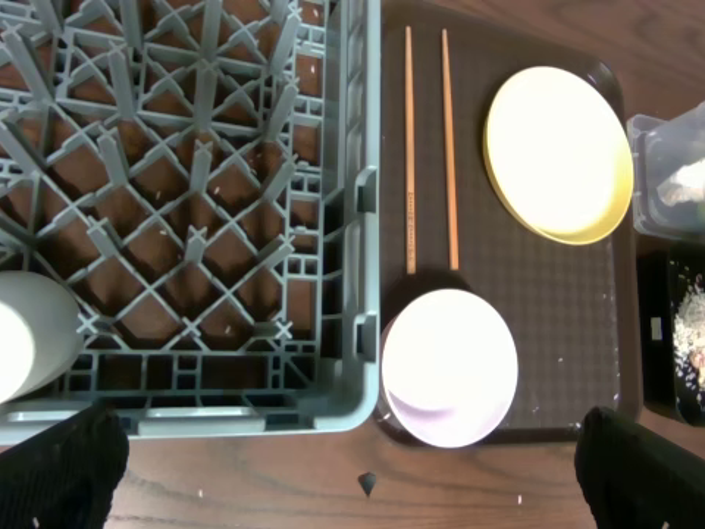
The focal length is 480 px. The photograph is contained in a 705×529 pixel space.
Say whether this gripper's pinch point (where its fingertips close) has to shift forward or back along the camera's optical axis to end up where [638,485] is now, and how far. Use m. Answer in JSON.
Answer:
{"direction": "back", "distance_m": 0.019}

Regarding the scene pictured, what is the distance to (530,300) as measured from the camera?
18.15 inches

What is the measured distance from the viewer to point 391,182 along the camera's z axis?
0.426 metres

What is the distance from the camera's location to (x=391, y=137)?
0.433 m

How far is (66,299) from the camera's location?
29.2 centimetres

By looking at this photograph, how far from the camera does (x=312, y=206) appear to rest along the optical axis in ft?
1.266

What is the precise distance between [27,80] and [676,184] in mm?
592

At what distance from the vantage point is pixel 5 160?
311 millimetres

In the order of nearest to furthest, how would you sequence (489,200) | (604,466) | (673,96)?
(604,466) < (489,200) < (673,96)

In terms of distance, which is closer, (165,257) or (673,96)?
(165,257)

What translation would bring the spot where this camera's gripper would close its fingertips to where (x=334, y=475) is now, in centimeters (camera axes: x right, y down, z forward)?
(-1.2, 13.2, 27.9)

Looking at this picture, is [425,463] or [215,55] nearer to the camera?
[215,55]

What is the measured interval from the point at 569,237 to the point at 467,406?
0.206 meters

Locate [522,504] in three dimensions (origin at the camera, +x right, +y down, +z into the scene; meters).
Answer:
(0.153, 0.217, 0.430)

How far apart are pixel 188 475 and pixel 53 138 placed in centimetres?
25.7

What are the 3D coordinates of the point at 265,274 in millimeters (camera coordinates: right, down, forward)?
(-67, 7, 366)

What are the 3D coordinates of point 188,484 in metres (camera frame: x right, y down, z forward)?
(-0.117, 0.157, 0.337)

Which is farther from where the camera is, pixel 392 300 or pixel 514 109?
pixel 514 109

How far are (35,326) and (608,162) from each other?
0.535 meters

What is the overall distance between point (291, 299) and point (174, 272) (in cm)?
8.9

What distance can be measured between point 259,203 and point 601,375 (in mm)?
374

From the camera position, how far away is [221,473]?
345 mm

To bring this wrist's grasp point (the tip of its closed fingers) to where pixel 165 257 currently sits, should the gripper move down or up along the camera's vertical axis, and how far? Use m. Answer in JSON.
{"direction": "up", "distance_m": 0.039}

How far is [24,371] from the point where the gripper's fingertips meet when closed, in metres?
0.207

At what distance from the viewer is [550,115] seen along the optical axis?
501 millimetres

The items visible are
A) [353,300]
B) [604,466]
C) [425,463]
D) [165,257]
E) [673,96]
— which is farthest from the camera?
[673,96]

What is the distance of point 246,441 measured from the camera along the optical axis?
35.4 centimetres
